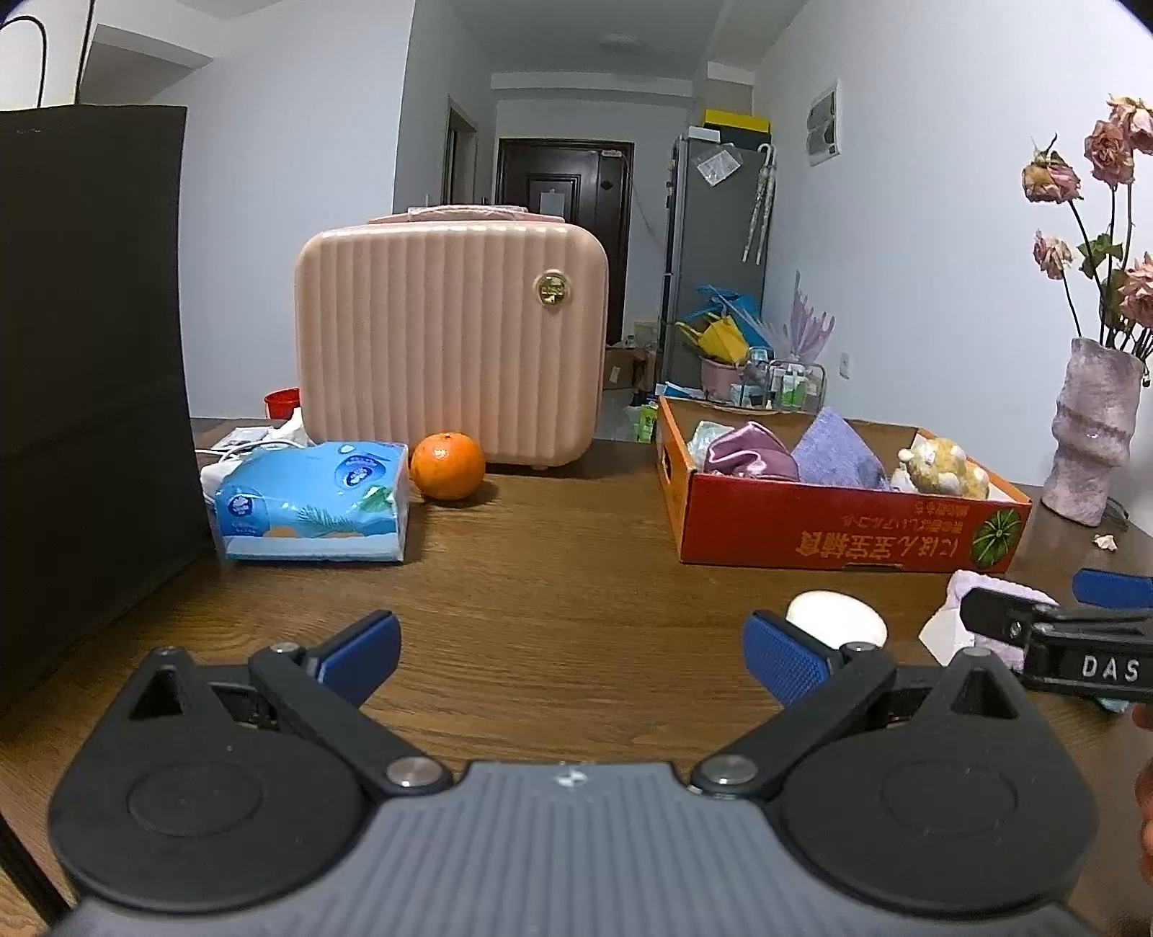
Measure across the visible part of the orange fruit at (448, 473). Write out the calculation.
Actual size ~ 5.9 cm
Endpoints: (448, 432), (448, 502)
Apparent size = 502 - 432 = 70 px
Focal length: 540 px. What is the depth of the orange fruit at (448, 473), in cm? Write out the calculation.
Depth = focal length * actual size / apparent size = 540 * 5.9 / 70 = 45.5 cm
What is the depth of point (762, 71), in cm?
253.3
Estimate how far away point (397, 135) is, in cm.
216.4
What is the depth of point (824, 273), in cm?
194.1
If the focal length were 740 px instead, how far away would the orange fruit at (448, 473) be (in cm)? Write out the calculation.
Depth = focal length * actual size / apparent size = 740 * 5.9 / 70 = 62.4 cm
